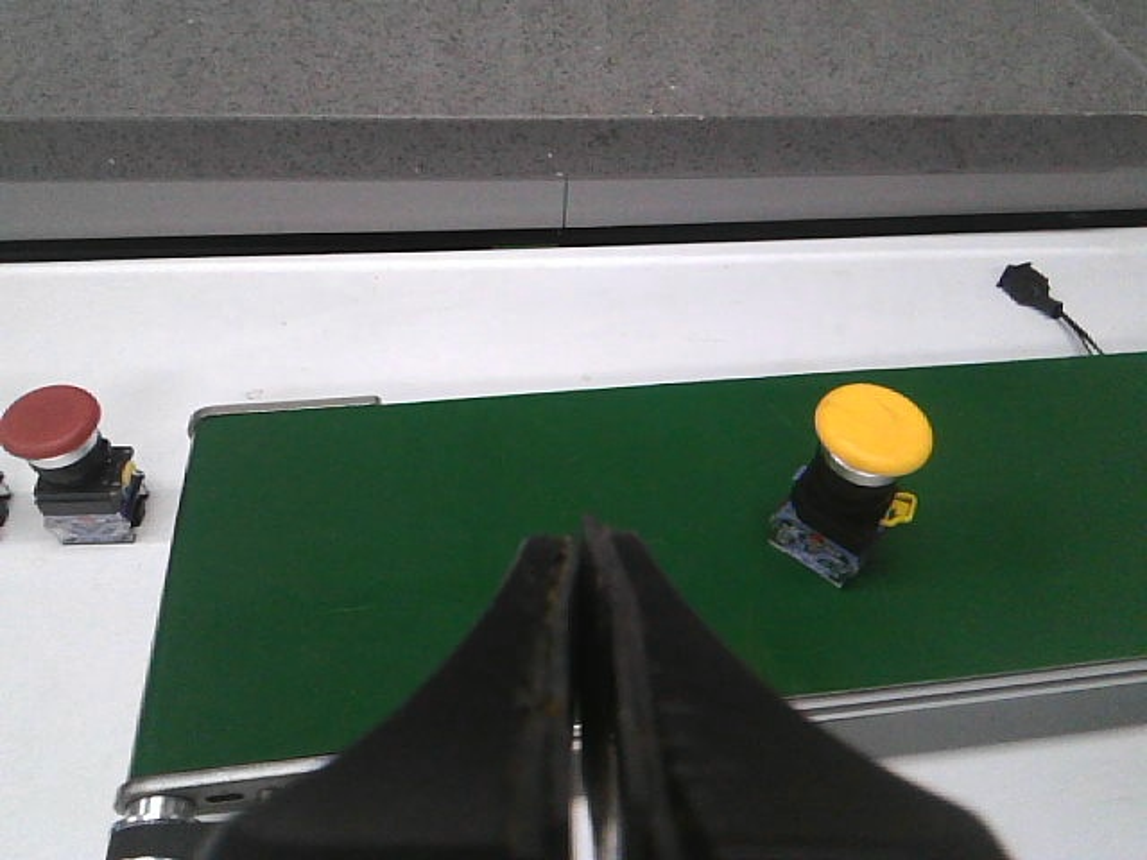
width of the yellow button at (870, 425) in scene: 1.4 inches
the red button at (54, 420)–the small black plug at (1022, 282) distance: 21.1 inches
